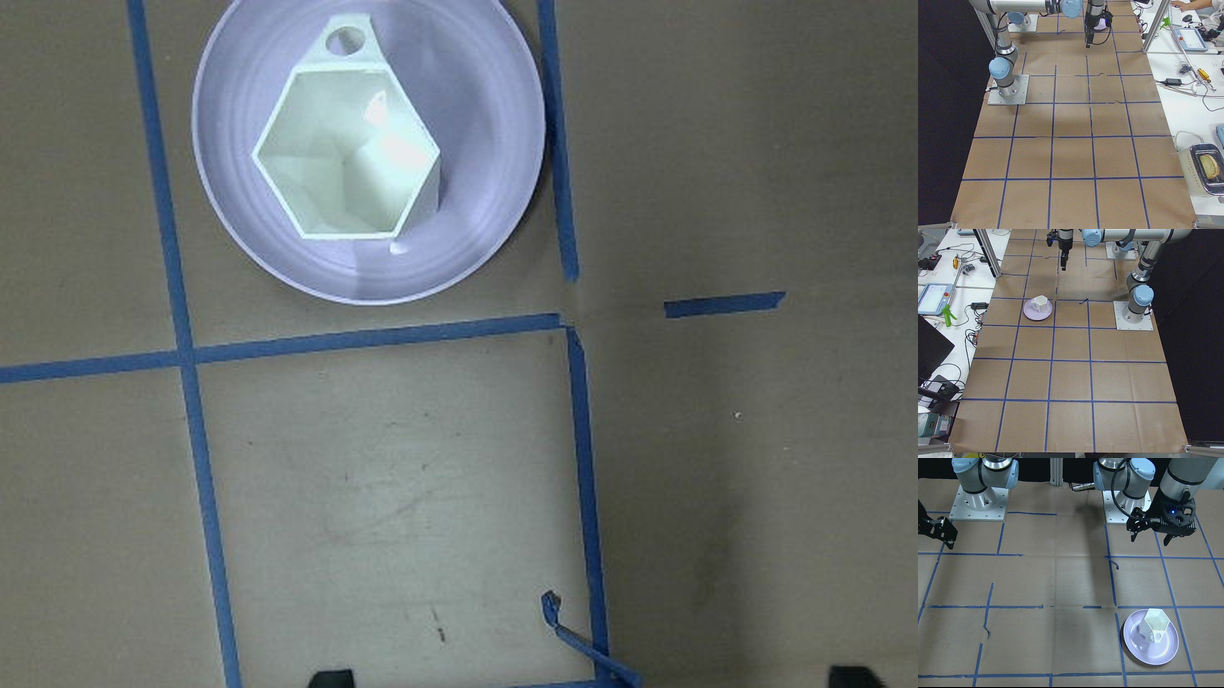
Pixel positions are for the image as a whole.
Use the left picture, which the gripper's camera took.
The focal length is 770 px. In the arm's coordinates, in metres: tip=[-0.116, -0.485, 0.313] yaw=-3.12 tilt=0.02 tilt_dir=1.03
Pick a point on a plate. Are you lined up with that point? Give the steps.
Plate: pixel (490, 217)
Going straight down, the gripper lands at: (560, 430)
Gap right in the picture ≈ -0.040 m
Gap up in the picture ≈ 0.129 m
Picture right, in the arm's axes = (cos(yaw), sin(yaw)) = (cos(-3.12), sin(-3.12)) = (-1.000, -0.022)
Picture up, in the arm's axes = (-sin(yaw), cos(yaw)) = (0.022, -1.000)
Move = gap right × picture right + gap up × picture up = -0.040 × (-1.000, -0.022) + 0.129 × (0.022, -1.000) = (0.043, -0.128) m
Target = tip + move = (-0.116, -0.485) + (0.043, -0.128) = (-0.073, -0.613) m
Distance to move = √(0.043² + (-0.128)²) = 0.135 m
Lined up (within 0.02 m)? 0.135 ≥ 0.02, so no
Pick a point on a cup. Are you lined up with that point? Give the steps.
Cup: pixel (345, 153)
Going straight down, the gripper lands at: (560, 430)
Gap right in the picture ≈ -0.125 m
Gap up in the picture ≈ 0.168 m
Picture right, in the arm's axes = (cos(yaw), sin(yaw)) = (cos(-3.12), sin(-3.12)) = (-1.000, -0.022)
Picture up, in the arm's axes = (-sin(yaw), cos(yaw)) = (0.022, -1.000)
Move = gap right × picture right + gap up × picture up = -0.125 × (-1.000, -0.022) + 0.168 × (0.022, -1.000) = (0.129, -0.165) m
Target = tip + move = (-0.116, -0.485) + (0.129, -0.165) = (0.013, -0.650) m
Distance to move = √(0.129² + (-0.165)²) = 0.209 m
Lined up (within 0.02 m)? 0.209 ≥ 0.02, so no
